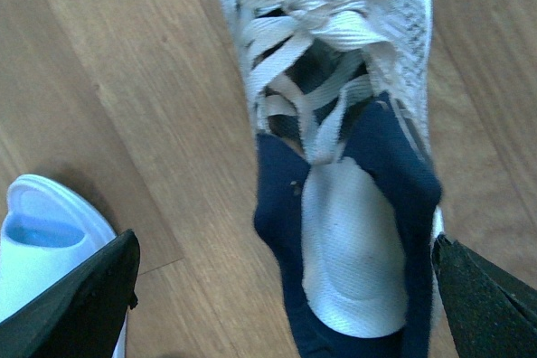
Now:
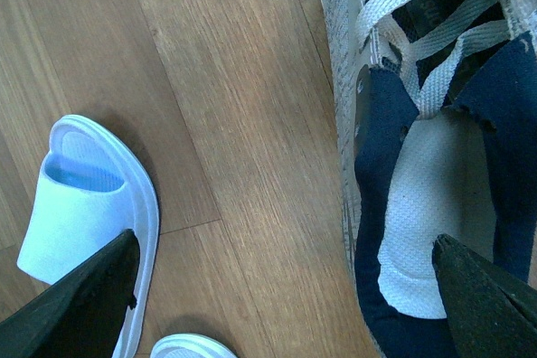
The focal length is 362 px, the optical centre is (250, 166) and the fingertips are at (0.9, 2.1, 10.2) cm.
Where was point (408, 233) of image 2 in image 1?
[344, 259]
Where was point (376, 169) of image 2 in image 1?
[272, 229]
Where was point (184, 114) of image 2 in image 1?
[135, 161]
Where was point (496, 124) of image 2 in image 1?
[378, 173]
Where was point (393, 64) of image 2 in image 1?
[291, 117]
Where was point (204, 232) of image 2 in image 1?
[170, 272]
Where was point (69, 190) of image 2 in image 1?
[30, 249]
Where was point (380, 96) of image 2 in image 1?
[266, 160]
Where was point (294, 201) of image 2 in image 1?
[248, 233]
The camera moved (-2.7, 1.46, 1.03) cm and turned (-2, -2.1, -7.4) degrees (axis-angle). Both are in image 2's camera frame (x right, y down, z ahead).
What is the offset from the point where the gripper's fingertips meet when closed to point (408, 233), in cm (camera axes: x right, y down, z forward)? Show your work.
Same point in image 1: (344, 259)
Lens distortion: small
With the camera's turn undone = (344, 259) rotated by (2, 2.1, 7.4) degrees = (345, 259)
Disparity in x = 345 - 408 = -63 px
Pixels from centre = 345 - 250 = 95 px
Depth = (focal length × move right - pixels from centre × move ahead) / disparity = (362 × (-2.7) - 95 × 1.03) / (-63) = (-977.4 - 97.85) / (-63) = -1075.25 / (-63) = 17.1 cm
Right of the camera = (x - centre x) × depth / focal length = (408 - 250) × 17.1 / 362 = 7.5 cm
Down from the camera = (y - centre y) × depth / focal length = (233 - 166) × 17.1 / 362 = 3.2 cm
From the fingertips = (right, down, depth) - fingertips = (7.5, 3.2, 17.1) - (0.9, 2.1, 10.2) = (6.6, 1.1, 6.9) cm
Between the fingers? no
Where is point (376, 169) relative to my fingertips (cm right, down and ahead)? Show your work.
Same point in image 1: (272, 229)
Lens distortion: small
With the camera's turn undone = (272, 229) rotated by (2, 2.1, 7.4) degrees = (278, 219)
Disparity in x = 278 - 376 = -98 px
Pixels from centre = 278 - 250 = 28 px
Depth = (focal length × move right - pixels from centre × move ahead) / disparity = (362 × (-2.7) - 28 × 1.03) / (-98) = (-977.4 - 28.84) / (-98) = -1006.24 / (-98) = 10.3 cm
Right of the camera = (x - centre x) × depth / focal length = (376 - 250) × 10.3 / 362 = 3.6 cm
Down from the camera = (y - centre y) × depth / focal length = (169 - 166) × 10.3 / 362 = 0.1 cm
From the fingertips = (right, down, depth) - fingertips = (3.6, 0.1, 10.3) - (0.9, 2.1, 10.2) = (2.7, -2.0, 0.1) cm
Between the fingers? maybe
